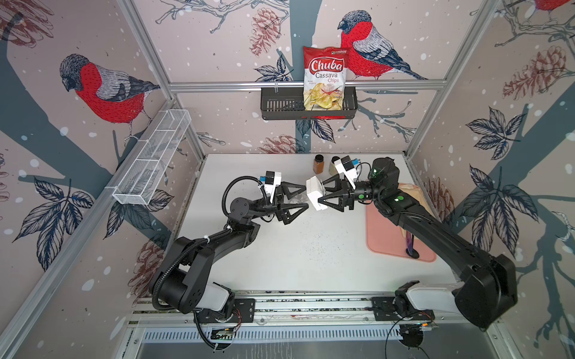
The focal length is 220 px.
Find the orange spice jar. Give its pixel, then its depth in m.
(319, 161), 1.073 m
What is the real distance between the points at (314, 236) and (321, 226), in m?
0.05
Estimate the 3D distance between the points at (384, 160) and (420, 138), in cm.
71.7
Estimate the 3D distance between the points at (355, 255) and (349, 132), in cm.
63.1
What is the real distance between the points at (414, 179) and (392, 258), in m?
0.48
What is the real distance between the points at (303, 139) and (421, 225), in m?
0.80
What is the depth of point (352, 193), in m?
0.60
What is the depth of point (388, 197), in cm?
61.0
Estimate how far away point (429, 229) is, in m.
0.50
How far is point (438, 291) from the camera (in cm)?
53.8
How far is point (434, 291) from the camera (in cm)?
54.7
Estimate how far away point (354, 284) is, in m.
0.82
